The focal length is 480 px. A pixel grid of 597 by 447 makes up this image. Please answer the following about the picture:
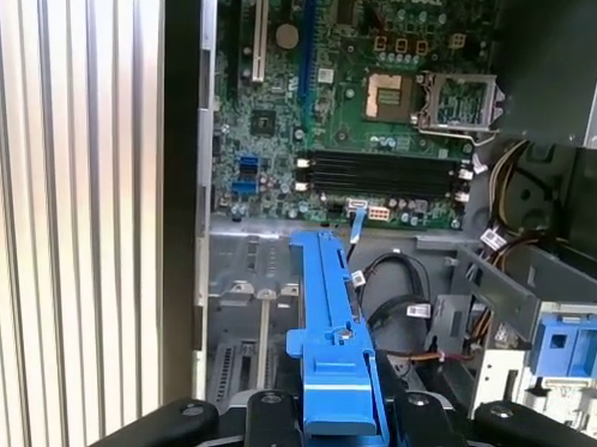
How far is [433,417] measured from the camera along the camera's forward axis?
10.1 cm

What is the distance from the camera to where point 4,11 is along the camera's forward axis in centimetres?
40.6

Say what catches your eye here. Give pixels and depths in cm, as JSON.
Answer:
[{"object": "blue bracket", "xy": [330, 326], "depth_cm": 15.6}]

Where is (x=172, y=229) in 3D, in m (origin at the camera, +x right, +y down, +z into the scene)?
(-0.075, 0.004, 0.281)

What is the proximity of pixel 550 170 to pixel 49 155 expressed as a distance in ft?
1.562

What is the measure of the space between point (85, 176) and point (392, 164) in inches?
11.21

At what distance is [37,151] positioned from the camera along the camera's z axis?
43.4 centimetres

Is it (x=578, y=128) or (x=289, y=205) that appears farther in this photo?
(x=289, y=205)

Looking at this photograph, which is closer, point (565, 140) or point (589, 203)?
point (565, 140)

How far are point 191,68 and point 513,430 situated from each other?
233 mm

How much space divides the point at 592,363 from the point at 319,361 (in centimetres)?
28.3

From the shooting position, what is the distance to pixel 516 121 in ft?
1.265

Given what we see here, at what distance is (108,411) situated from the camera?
1.635ft

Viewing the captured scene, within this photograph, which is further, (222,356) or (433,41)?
(222,356)

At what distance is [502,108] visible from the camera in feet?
1.343

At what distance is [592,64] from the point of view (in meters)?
0.296

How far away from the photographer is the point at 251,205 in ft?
1.441

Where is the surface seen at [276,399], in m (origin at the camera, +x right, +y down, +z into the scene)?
(-0.005, 0.041, 0.109)
